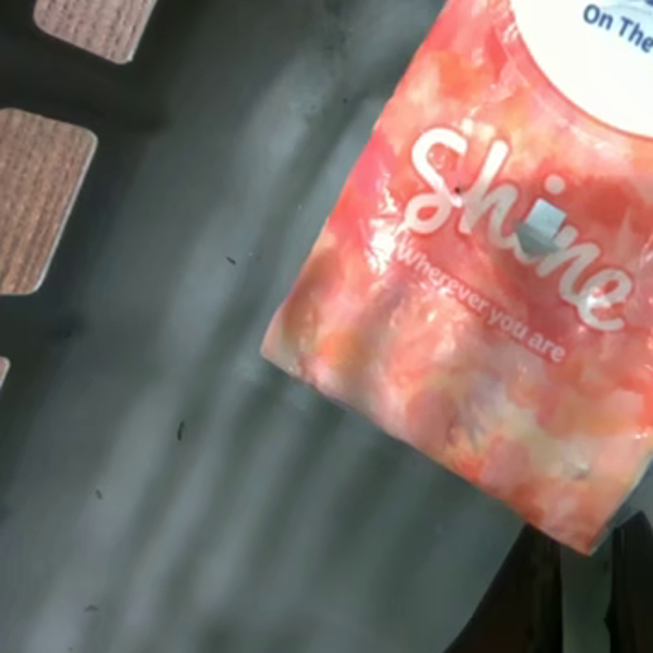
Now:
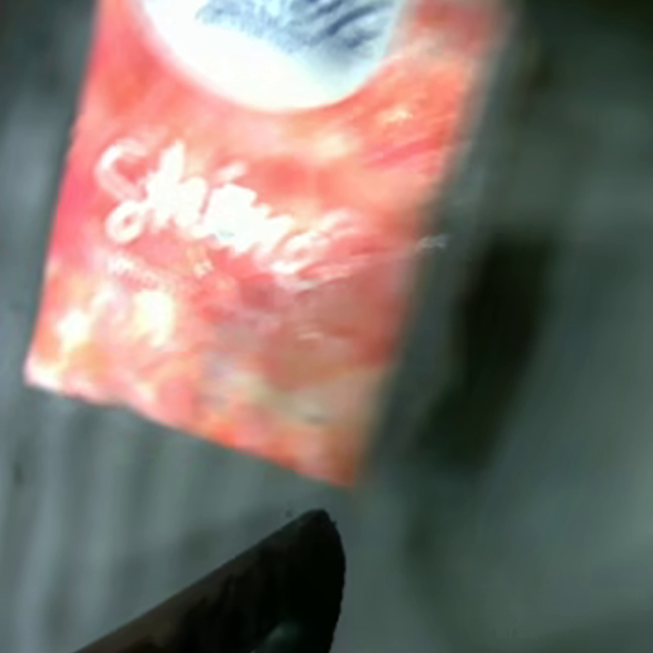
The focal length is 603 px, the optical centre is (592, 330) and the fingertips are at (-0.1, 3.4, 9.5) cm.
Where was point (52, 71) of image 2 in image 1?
[344, 33]
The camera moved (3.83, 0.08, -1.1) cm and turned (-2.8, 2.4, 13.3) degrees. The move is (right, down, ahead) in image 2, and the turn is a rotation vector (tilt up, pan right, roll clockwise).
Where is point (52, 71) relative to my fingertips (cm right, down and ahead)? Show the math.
Match in image 1: (344, 33)
Lens distortion: small
With the camera's turn undone = (344, 33) rotated by (2.8, -2.4, -13.3) degrees = (239, 61)
Disparity in x = 239 − 52 = 187 px
Pixels from centre = 239 − 592 = -353 px
Depth = (focal length × move right − pixels from centre × move ahead) ÷ disparity = (603 × 3.83 − (-353) × (-1.1)) ÷ 187 = (2309.49 − 388.3) ÷ 187 = 1921.19 ÷ 187 = 10.3 cm
Right of the camera = (x − centre x) × depth ÷ focal length = (52 − 592) × 10.3 ÷ 603 = -9.2 cm
Down from the camera = (y − centre y) × depth ÷ focal length = (71 − 330) × 10.3 ÷ 603 = -4.4 cm
From the fingertips = (right, down, depth) − fingertips = (-9.2, -4.4, 10.3) − (-0.1, 3.4, 9.5) = (-9.1, -7.8, 0.8) cm
Is that point where the fingertips would close? no
